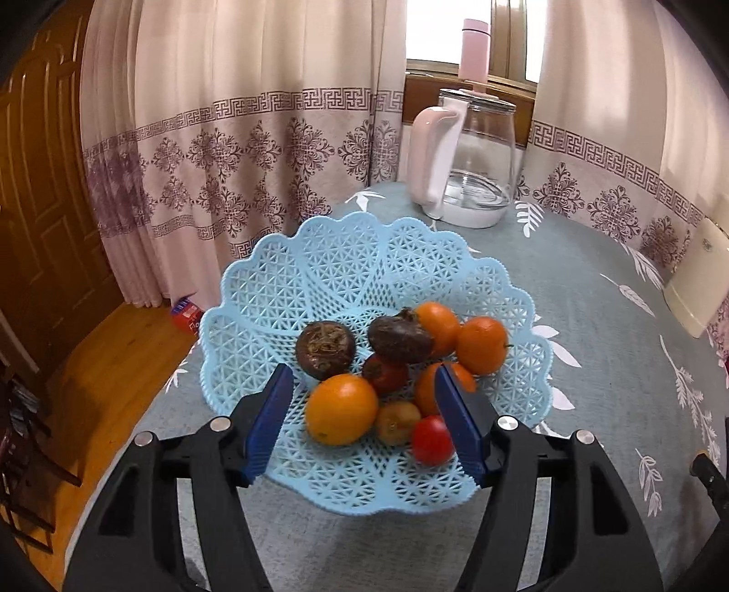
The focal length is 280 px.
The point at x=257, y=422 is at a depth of 0.077 m.
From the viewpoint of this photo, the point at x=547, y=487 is 0.122 m away.
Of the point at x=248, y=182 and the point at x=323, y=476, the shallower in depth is the point at x=323, y=476.
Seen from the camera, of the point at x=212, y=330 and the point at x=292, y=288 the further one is the point at x=292, y=288.
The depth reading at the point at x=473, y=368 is 0.163 m.
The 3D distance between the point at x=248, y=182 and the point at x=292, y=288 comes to 0.596 m.
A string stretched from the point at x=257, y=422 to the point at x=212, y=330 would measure 0.086 m.
